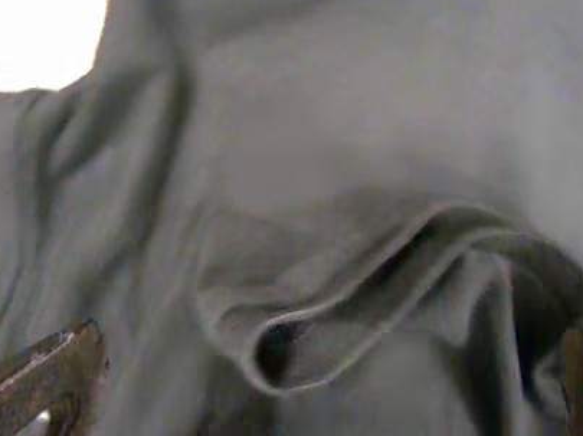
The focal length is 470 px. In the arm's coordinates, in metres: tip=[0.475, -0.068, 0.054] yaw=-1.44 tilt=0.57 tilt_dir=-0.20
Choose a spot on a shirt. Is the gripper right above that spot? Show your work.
Shirt: at (379, 292)
Where the gripper would land: (297, 295)
Gap right in the picture ≈ 0.027 m
Gap up in the picture ≈ 0.000 m
Picture right, in the arm's axes = (cos(yaw), sin(yaw)) = (cos(-1.44), sin(-1.44)) = (0.130, -0.991)
Picture up, in the arm's axes = (-sin(yaw), cos(yaw)) = (0.991, 0.130)
Move = gap right × picture right + gap up × picture up = 0.027 × (0.130, -0.991) + 0.000 × (0.991, 0.130) = (0.004, -0.027) m
Goal = tip + move = (0.475, -0.068) + (0.004, -0.027) = (0.479, -0.095) m
Distance to move = √(0.004² + (-0.027)²) = 0.027 m
Lined up (within 0.02 m)? 0.027 ≥ 0.02, so no
